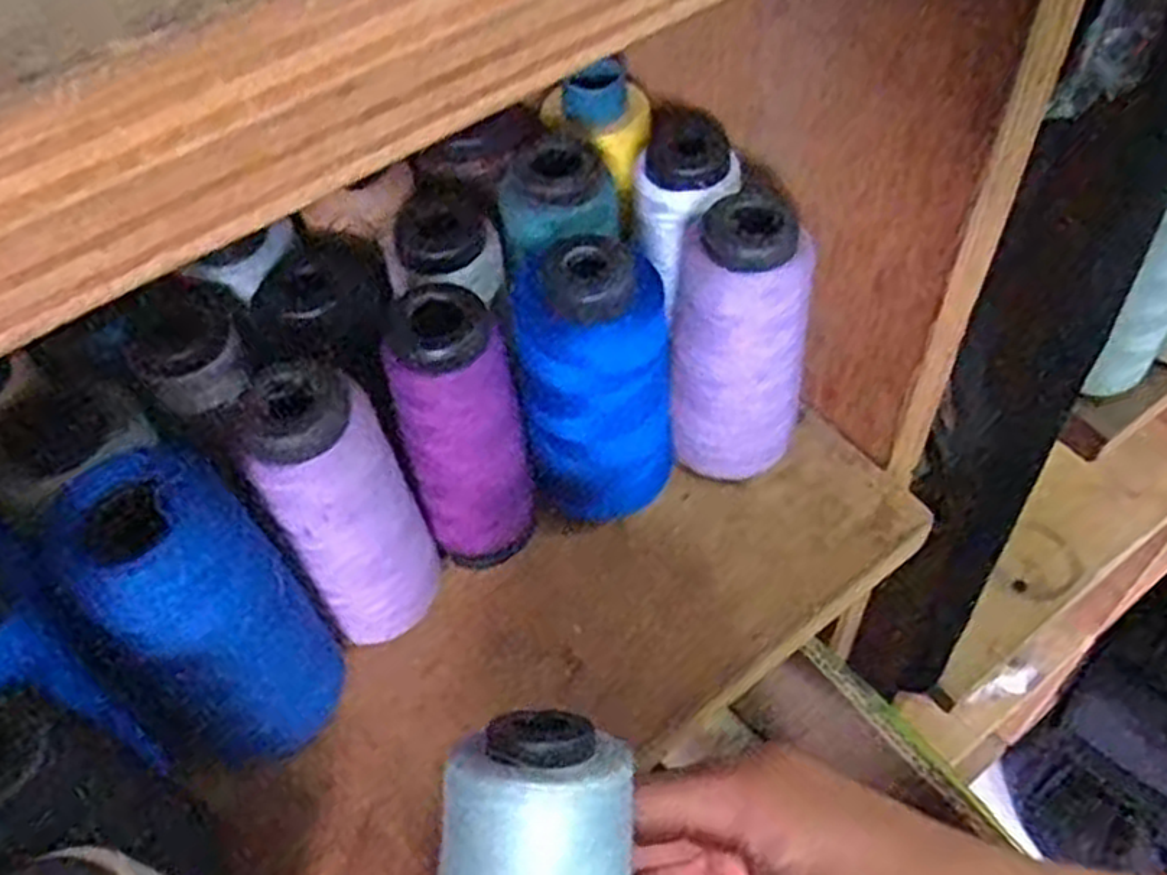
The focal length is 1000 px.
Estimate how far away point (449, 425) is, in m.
0.329
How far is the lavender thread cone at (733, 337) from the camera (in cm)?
36.1
